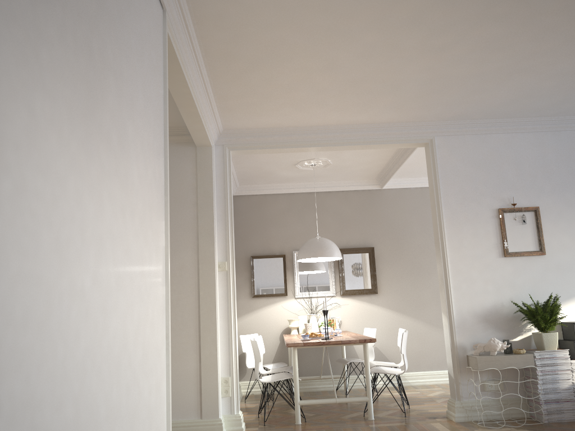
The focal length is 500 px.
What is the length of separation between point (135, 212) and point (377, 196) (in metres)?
5.39

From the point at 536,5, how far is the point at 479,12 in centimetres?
33

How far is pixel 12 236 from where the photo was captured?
101cm

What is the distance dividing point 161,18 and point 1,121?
6.06 feet

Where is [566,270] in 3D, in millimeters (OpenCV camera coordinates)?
(2640, 448, 4705)

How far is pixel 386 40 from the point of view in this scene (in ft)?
10.9

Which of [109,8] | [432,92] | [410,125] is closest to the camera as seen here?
[109,8]

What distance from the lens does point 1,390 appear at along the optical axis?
3.13ft

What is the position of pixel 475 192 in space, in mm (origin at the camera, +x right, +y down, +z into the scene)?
(1818, -302, 4820)

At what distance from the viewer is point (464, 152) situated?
4891 mm

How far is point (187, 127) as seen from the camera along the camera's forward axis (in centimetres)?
427

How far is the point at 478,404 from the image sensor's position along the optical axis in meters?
4.45

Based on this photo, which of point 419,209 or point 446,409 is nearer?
point 446,409

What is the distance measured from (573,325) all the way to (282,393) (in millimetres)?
3528

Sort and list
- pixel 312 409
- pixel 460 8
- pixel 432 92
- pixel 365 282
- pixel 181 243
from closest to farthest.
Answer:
1. pixel 460 8
2. pixel 432 92
3. pixel 181 243
4. pixel 312 409
5. pixel 365 282

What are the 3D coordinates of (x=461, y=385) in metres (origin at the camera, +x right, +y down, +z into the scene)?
(1.57, 1.46, 4.49)

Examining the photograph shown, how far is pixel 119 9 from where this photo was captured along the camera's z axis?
1.86 m

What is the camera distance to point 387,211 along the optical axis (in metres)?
6.95

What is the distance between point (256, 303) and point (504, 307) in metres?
3.20

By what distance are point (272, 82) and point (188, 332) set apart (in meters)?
2.26

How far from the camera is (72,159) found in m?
1.34

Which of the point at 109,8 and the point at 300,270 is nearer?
the point at 109,8
